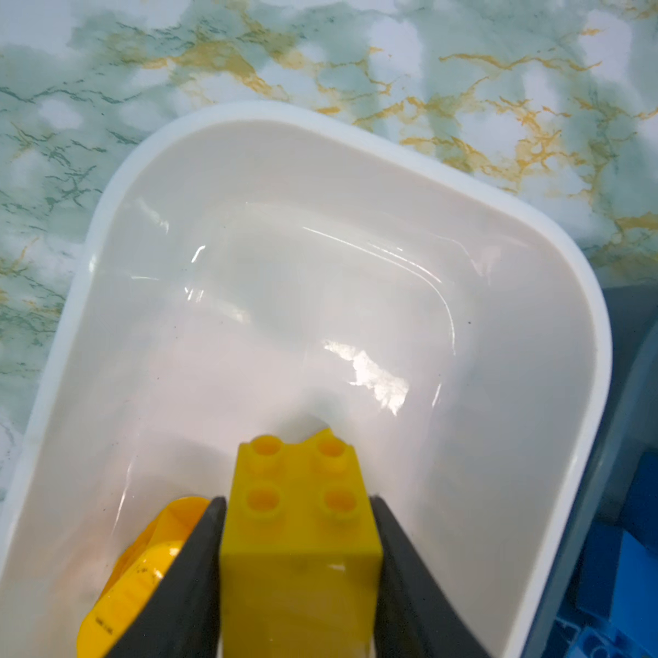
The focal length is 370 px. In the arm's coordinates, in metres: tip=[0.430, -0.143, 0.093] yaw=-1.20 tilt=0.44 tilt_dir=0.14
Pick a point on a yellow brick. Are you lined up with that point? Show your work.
Yellow brick: pixel (301, 552)
Going straight down, the gripper lands at: (290, 519)
Offset right in the picture ≈ 0.000 m
Offset up in the picture ≈ 0.005 m (as if seen from straight overhead; perspective puts the point's pixel below the landing spot)
Picture right, in the arm's axes = (cos(yaw), sin(yaw)) = (cos(-1.20), sin(-1.20)) = (0.362, -0.932)
Picture up, in the arm's axes = (-sin(yaw), cos(yaw)) = (0.932, 0.362)
Move = offset right * picture right + offset up * picture up = 0.000 * (0.362, -0.932) + 0.005 * (0.932, 0.362) = (0.005, 0.002) m
Target = tip + move = (0.430, -0.143) + (0.005, 0.002) = (0.435, -0.141) m
Distance to move = sqrt(0.005^2 + 0.002^2) = 0.005 m
Lined up (within 0.02 m)? 0.005 < 0.02, so yes
